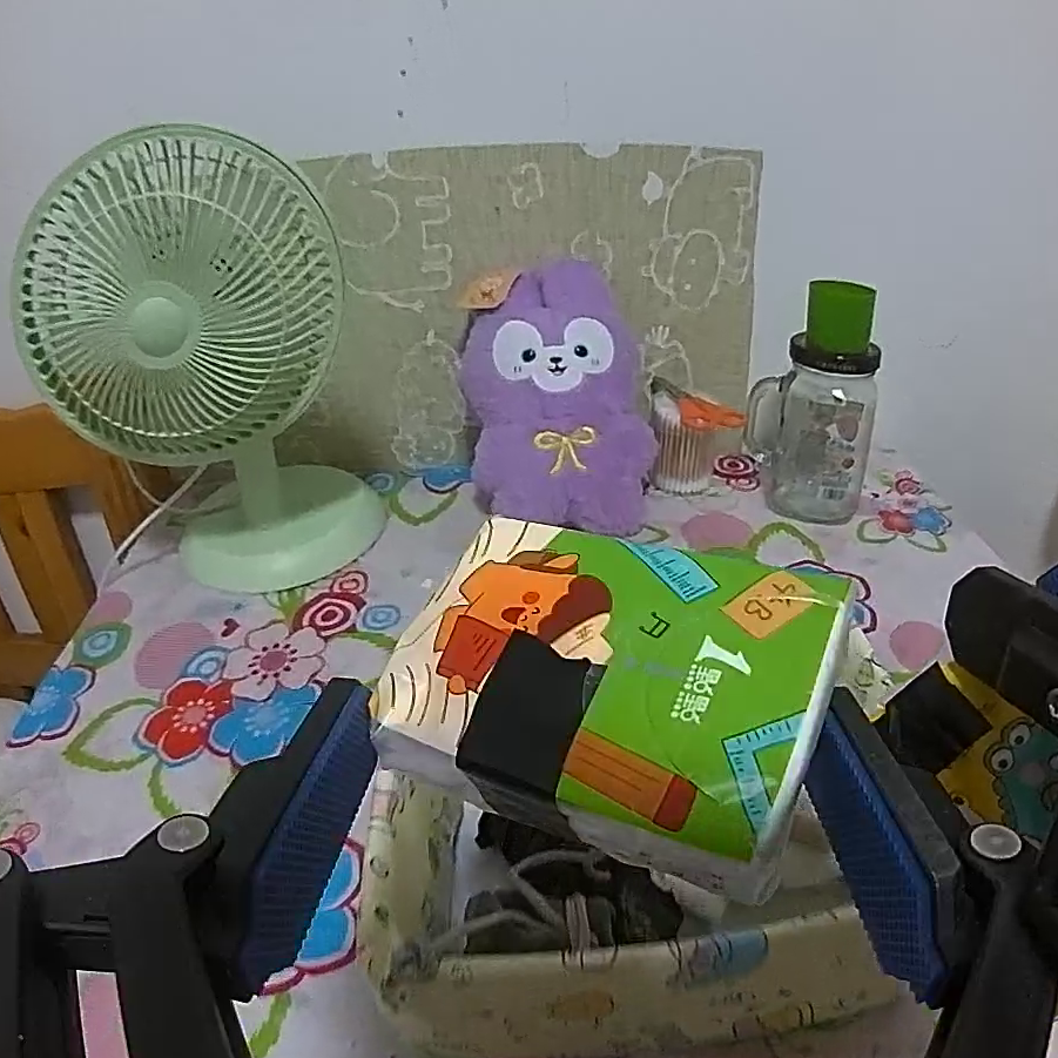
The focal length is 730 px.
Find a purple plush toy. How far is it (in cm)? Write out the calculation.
Location: (547, 366)
Edge pixels: (475, 412), (636, 392)
Size in pixels = sqrt((636 - 475)**2 + (412 - 392)**2) = 162 px
Physical size ~ 12.1 cm
Depth = focal length * physical size / size in pixels = 730 * 12.1 / 162 = 54.5 cm
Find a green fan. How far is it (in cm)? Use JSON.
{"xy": [175, 297], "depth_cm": 33.8}
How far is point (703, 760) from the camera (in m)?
0.092
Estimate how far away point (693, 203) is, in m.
0.570
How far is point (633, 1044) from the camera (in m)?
0.199
